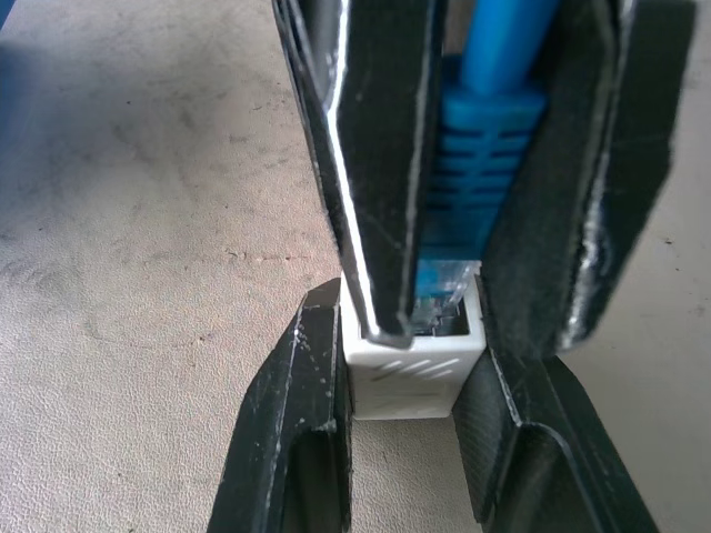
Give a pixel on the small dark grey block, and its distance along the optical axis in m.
Small dark grey block not visible.
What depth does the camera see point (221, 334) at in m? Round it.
About 0.10 m.
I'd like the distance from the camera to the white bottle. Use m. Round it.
No white bottle visible.
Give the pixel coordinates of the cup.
No cup in view.
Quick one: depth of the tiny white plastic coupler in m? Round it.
About 0.08 m.
